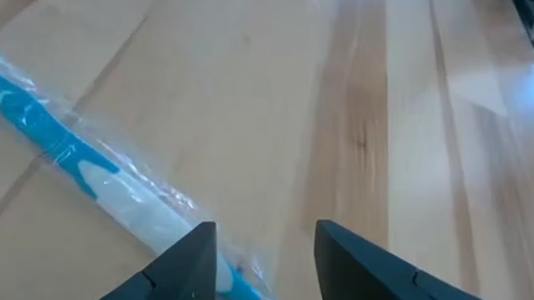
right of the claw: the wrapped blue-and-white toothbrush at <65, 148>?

no

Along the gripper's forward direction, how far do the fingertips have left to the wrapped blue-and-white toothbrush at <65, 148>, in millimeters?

26 millimeters.

